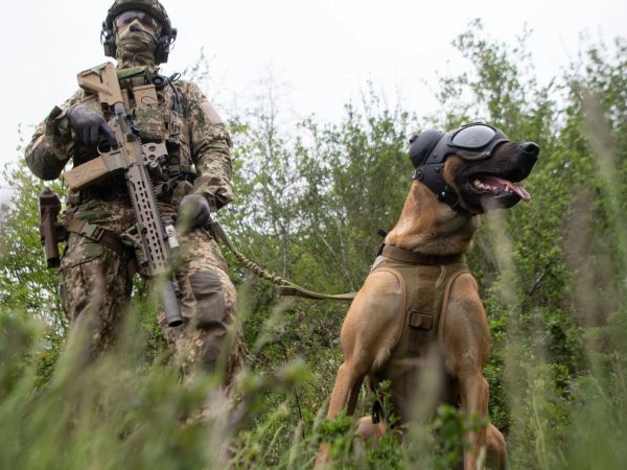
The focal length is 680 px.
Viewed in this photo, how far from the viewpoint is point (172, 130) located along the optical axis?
12.7 ft

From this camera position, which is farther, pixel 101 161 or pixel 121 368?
pixel 101 161

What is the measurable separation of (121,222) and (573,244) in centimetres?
296

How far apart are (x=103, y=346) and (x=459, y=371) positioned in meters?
1.67

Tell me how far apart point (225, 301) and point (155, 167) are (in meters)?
0.87

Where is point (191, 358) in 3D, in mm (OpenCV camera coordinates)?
(-515, 524, 2844)

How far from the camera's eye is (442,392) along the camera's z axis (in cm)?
287

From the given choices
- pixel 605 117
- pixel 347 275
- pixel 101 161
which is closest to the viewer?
pixel 605 117

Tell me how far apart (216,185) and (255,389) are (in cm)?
298

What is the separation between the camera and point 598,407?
87cm

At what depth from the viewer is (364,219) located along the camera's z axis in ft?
28.6

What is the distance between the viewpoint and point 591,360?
806 mm

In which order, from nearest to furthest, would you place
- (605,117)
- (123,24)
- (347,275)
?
(605,117)
(123,24)
(347,275)

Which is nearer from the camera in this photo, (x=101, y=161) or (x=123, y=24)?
(x=101, y=161)

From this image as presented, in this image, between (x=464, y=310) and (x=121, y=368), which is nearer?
(x=121, y=368)

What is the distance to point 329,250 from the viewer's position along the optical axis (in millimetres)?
8334

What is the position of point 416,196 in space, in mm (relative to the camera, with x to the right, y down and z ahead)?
(490, -183, 3286)

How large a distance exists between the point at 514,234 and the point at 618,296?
6.10m

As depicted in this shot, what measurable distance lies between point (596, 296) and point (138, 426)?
2.05 ft

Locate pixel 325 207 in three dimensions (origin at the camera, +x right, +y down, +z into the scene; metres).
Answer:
(0.15, -0.36, 8.74)

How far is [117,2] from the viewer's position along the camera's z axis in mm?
4092

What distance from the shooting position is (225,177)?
12.7 ft

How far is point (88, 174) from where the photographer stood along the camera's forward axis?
342 cm
